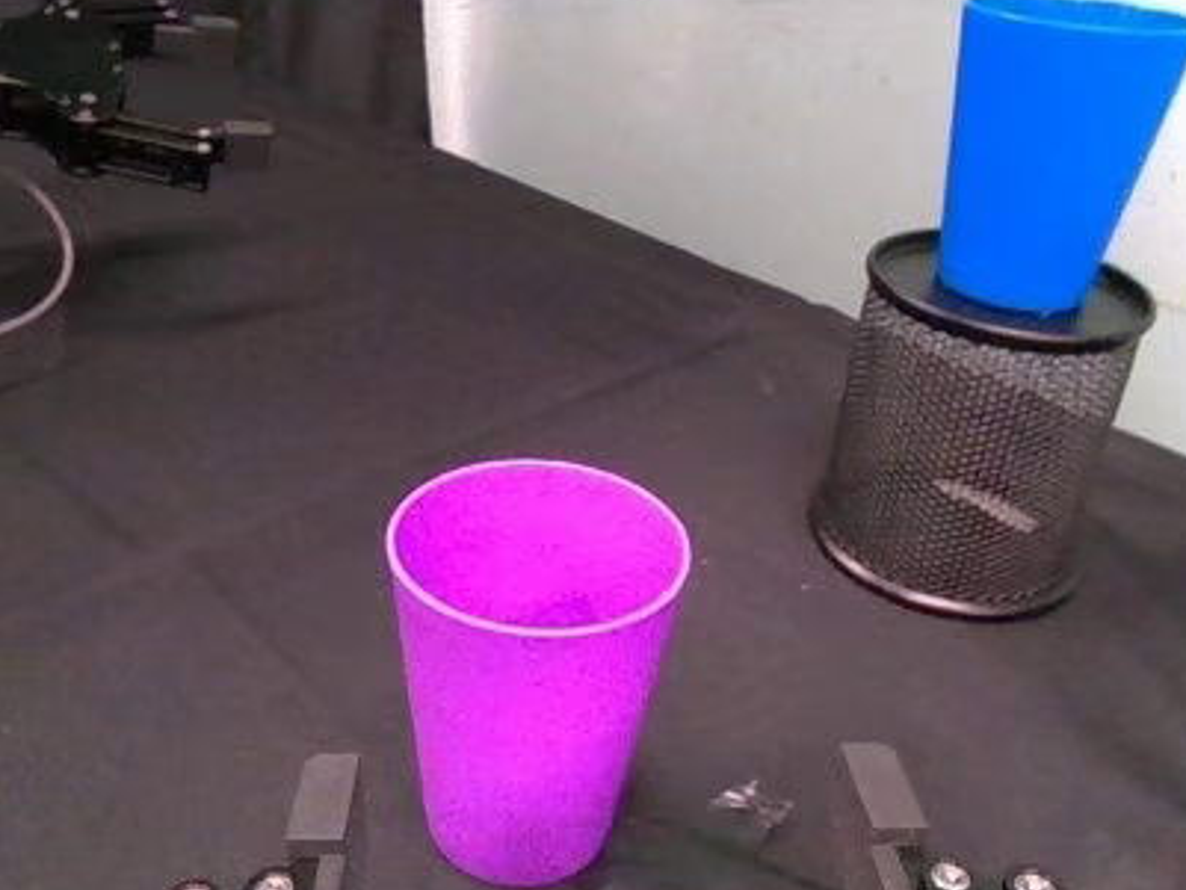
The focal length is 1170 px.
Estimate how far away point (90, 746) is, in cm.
29.2
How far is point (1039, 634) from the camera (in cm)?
35.7
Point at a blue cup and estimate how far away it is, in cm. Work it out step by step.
Location: (1066, 78)
Opposite edges: (952, 144), (1143, 164)
Span in pixels = sqrt((1143 - 952)**2 + (164 - 144)**2) = 192 px
True span ~ 5.0 cm
Depth = focal length * true span / span in pixels = 1170 * 5.0 / 192 = 30.5 cm
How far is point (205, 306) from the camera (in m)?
0.530
